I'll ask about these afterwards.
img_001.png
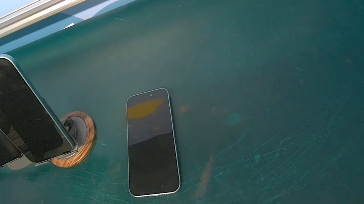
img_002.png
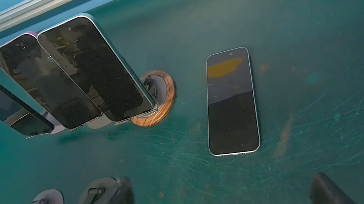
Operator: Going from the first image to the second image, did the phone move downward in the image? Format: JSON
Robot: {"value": "no"}
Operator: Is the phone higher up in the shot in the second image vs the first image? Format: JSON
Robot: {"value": "yes"}
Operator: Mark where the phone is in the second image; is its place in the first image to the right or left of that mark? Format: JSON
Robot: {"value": "left"}
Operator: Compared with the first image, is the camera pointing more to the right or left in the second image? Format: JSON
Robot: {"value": "left"}
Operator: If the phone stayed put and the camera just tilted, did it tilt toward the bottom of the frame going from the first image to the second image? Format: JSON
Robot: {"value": "yes"}
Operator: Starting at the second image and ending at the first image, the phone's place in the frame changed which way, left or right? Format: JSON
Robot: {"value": "left"}
